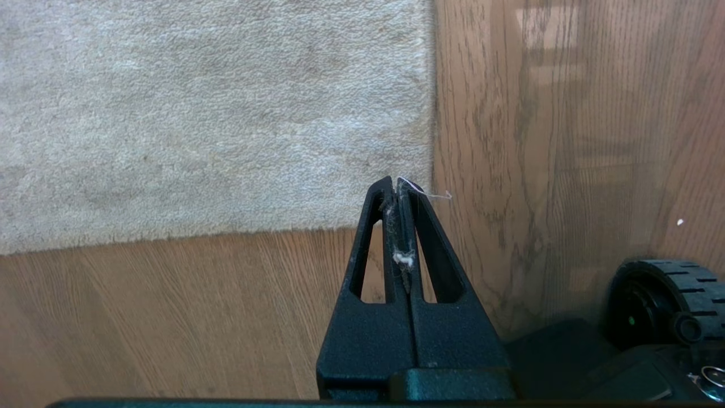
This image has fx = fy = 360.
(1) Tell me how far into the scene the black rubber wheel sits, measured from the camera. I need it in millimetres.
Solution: 401
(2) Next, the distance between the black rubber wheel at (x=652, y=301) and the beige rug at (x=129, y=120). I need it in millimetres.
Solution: 633
